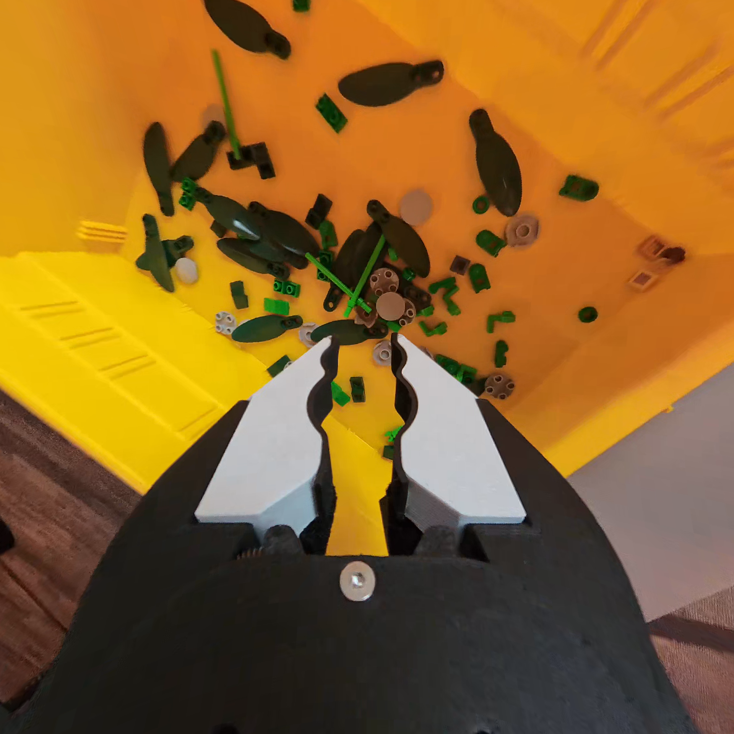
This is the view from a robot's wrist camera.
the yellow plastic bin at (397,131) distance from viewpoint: 14.8 centimetres.
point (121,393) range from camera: 14.5 centimetres.
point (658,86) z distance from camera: 8.3 centimetres.
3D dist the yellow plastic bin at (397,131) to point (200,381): 16.4 centimetres.
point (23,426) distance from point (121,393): 210.1 centimetres.
